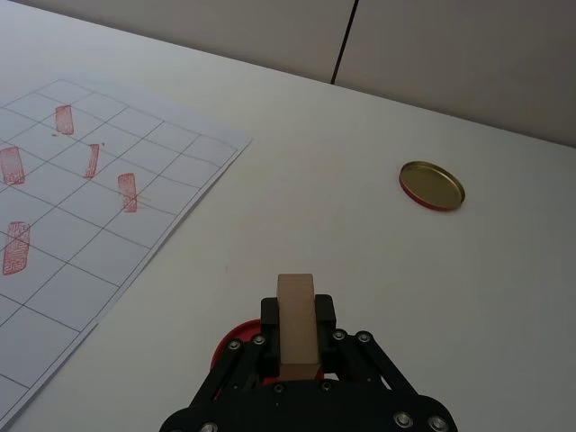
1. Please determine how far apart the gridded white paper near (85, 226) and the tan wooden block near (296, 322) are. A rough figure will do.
about 19 cm
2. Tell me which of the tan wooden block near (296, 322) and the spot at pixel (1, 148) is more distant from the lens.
the spot at pixel (1, 148)
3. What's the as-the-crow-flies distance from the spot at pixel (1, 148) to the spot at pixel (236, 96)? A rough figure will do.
about 23 cm
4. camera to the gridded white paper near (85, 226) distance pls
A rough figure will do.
about 26 cm
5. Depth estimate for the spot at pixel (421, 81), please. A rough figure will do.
about 47 cm
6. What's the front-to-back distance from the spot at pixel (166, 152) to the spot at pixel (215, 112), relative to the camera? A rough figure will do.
about 5 cm
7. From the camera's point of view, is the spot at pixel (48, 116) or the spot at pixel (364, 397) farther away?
the spot at pixel (48, 116)
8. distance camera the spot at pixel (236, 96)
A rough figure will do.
about 40 cm
